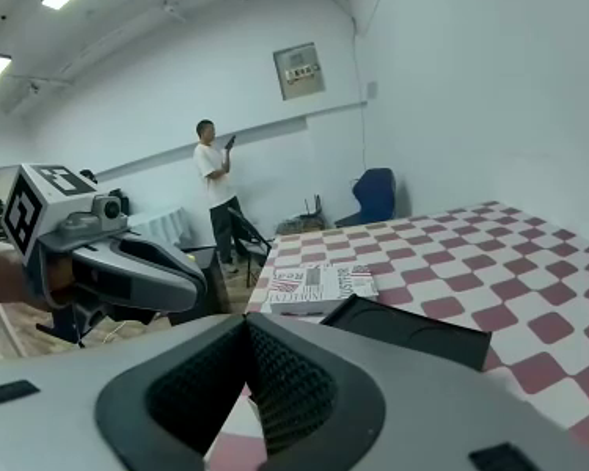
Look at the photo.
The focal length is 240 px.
Q1. I want the one farther from the camera, the person at <214, 175> or the box at <404, 327>.
A1. the person

Q2. Estimate depth: pixel <341, 120>.
A2. approximately 2.40 m

Q3. What's the range from the camera to pixel <52, 261>?
A3. approximately 0.13 m

Q4. closer to camera: pixel <384, 242> or pixel <318, 159>?
A4. pixel <384, 242>

Q5. What's the depth to pixel <255, 121>?
A5. approximately 2.43 m

Q6. Give me the direct distance from the box at <404, 327> to the person at <214, 175>.
A6. approximately 2.15 m

